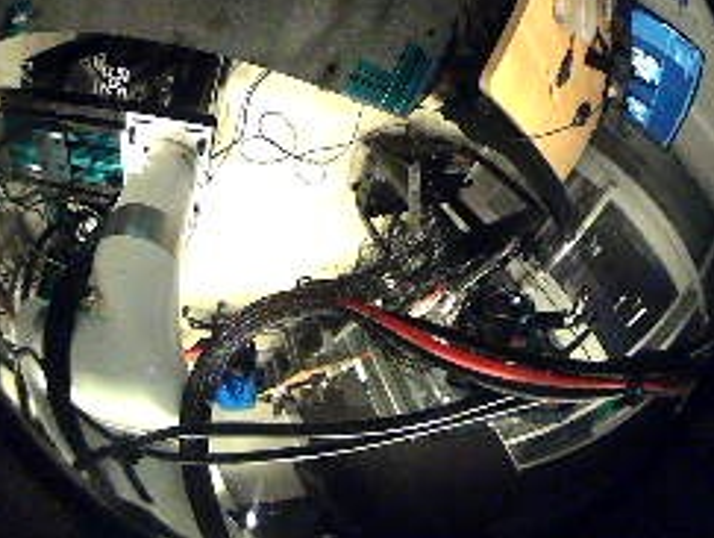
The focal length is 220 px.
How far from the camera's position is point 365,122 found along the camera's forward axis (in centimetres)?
98.8

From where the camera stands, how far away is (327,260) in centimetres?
200.5

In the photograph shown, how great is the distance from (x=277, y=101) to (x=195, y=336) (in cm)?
222.9

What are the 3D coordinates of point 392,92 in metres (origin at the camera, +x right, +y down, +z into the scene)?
(0.047, -0.206, 0.205)

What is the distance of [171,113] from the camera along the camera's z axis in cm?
18.3

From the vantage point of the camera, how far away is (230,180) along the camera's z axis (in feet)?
3.272

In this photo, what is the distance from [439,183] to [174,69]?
1.400m

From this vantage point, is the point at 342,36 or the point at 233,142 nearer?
the point at 342,36

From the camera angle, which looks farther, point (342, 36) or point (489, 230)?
point (489, 230)

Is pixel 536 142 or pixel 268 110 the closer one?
pixel 536 142

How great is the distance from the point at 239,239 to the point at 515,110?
1.573m

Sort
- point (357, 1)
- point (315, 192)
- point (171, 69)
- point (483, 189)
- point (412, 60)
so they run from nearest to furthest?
point (357, 1) < point (412, 60) < point (171, 69) < point (315, 192) < point (483, 189)

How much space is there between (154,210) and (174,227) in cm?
2.9

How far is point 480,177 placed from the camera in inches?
64.67

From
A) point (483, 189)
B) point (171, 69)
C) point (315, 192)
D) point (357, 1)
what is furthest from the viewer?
point (483, 189)

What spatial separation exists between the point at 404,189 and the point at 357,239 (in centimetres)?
109.9

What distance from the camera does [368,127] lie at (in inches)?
40.44

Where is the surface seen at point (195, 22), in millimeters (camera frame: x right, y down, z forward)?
(-135, -178, 69)

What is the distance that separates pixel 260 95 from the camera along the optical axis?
0.678 meters

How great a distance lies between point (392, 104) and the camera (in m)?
0.220

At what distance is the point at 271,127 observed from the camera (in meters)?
0.828

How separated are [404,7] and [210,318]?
9.054ft

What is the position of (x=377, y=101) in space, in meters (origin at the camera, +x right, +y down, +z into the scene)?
(0.028, -0.195, 0.210)
